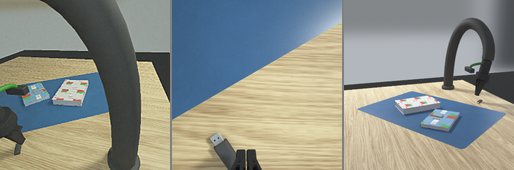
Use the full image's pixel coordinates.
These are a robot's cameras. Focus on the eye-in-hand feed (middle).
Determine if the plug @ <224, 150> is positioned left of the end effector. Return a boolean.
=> true
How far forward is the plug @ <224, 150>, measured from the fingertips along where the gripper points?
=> 0.024 meters
